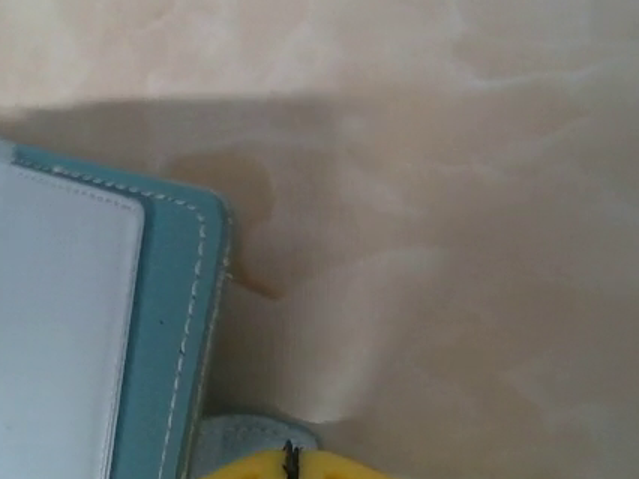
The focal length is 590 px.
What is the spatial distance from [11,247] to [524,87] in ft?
0.320

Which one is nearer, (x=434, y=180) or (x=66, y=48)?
(x=434, y=180)

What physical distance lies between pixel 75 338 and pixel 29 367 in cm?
1.5

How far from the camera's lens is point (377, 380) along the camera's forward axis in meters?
0.107

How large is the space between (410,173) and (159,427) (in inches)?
2.41

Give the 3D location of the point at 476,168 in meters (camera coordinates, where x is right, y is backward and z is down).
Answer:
(0.026, -0.099, -0.012)

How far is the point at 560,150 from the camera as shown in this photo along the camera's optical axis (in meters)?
0.094

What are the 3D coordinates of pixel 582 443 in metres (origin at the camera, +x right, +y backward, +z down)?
(0.043, -0.096, 0.033)

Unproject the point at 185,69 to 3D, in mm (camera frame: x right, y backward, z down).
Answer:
(-26, -116, -33)

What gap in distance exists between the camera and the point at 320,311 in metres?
0.110

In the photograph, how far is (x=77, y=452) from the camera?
0.350 feet

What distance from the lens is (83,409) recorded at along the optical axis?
0.106 m

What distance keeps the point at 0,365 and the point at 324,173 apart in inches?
2.98

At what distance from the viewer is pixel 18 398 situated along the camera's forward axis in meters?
0.113

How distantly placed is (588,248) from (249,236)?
0.193 feet

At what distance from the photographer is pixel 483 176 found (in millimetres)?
99

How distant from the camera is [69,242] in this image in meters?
0.105

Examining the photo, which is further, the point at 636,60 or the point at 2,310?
the point at 2,310

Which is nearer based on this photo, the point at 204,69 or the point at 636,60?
the point at 636,60

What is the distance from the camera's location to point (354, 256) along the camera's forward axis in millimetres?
107

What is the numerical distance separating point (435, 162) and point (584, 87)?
0.025 m
